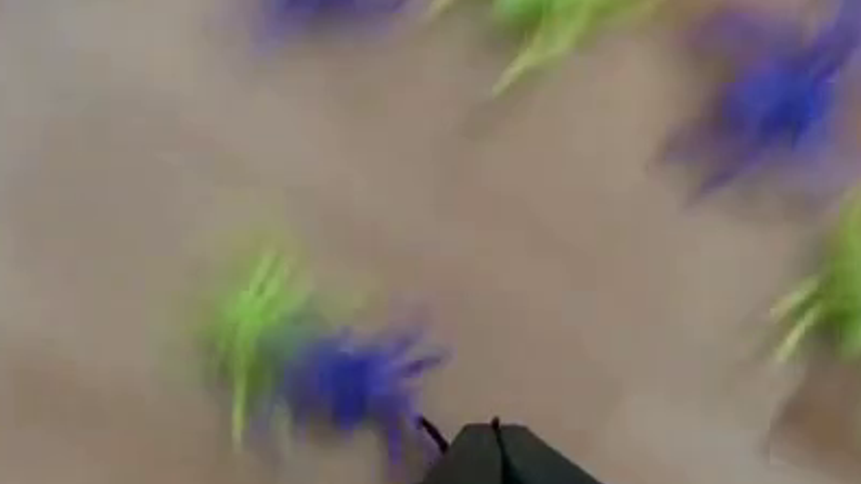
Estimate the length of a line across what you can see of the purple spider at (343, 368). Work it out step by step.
Actual size ≈ 2.0 cm
Edges: (301, 348), (414, 401)
Apparent size = √((414 - 301)² + (401 - 348)²) = 125 px
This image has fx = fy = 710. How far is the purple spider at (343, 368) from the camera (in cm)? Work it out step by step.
Distance from the camera = focal length × actual size / apparent size = 710 × 2.0 / 125 = 11.4 cm
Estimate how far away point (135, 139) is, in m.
0.112
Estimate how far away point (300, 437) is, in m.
0.118
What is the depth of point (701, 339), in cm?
11.2
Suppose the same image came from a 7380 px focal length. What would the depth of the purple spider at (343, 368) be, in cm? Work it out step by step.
Distance from the camera = focal length × actual size / apparent size = 7380 × 2.0 / 125 = 118.1 cm
